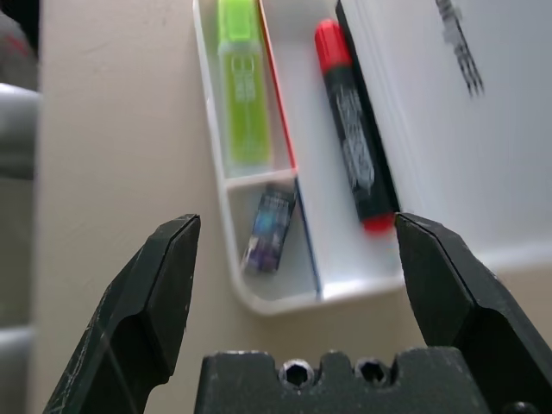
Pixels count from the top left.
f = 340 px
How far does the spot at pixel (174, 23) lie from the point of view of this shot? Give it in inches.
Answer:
Around 8.4 in.
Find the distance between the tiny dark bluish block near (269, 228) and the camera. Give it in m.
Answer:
Around 0.162 m.
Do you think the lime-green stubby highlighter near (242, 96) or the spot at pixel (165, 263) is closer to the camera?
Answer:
The spot at pixel (165, 263).
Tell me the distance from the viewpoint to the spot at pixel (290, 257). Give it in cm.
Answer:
Around 17.2 cm.
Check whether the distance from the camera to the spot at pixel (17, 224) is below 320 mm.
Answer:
No.
